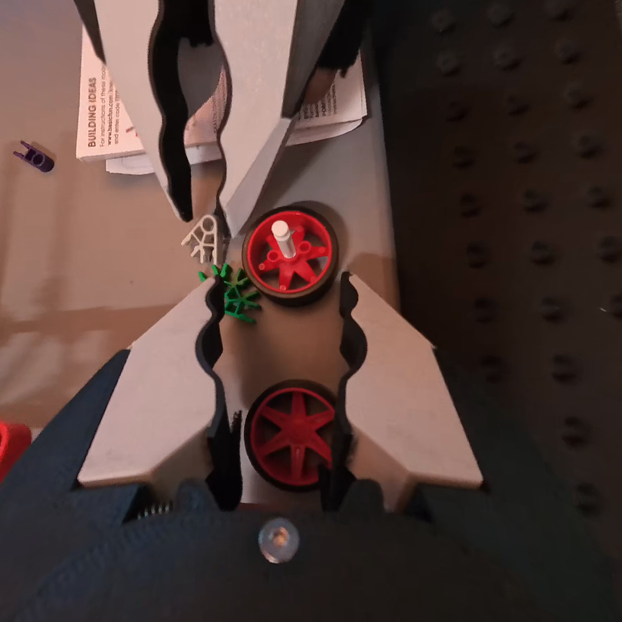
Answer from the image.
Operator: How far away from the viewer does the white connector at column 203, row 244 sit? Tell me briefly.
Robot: 0.16 m or so.
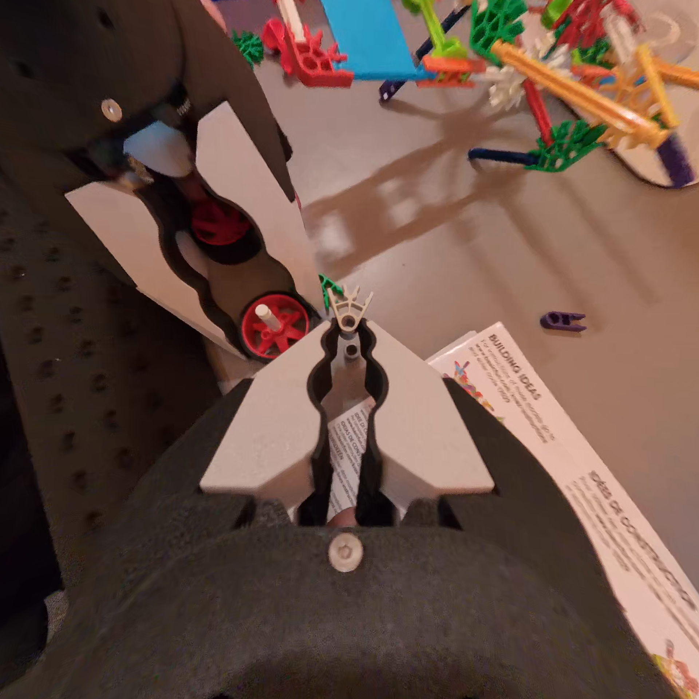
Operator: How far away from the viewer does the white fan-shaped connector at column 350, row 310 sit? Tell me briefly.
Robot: 0.14 m or so.
